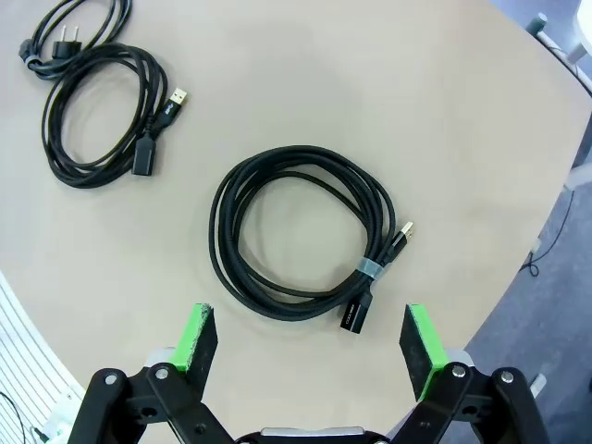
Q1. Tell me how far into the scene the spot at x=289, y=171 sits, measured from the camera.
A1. The depth is 26.1 centimetres.

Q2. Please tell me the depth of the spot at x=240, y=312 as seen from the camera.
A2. The camera is 25.7 centimetres from the spot at x=240, y=312.

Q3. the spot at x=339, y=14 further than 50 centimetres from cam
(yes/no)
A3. No.

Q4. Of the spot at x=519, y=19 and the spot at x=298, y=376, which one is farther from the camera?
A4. My answer is the spot at x=519, y=19.

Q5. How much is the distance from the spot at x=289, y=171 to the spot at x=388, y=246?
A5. Roughly 9.6 centimetres.

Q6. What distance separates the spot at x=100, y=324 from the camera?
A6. The camera is 26.5 centimetres from the spot at x=100, y=324.

